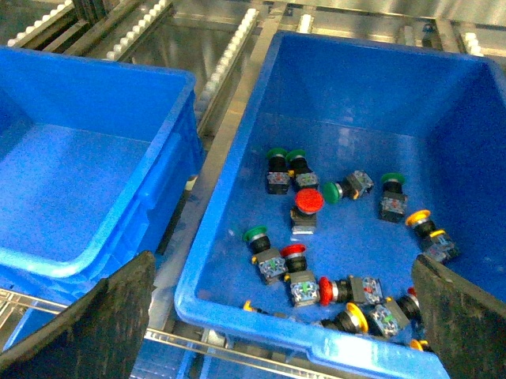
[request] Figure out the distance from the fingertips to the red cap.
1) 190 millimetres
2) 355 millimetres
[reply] 2)
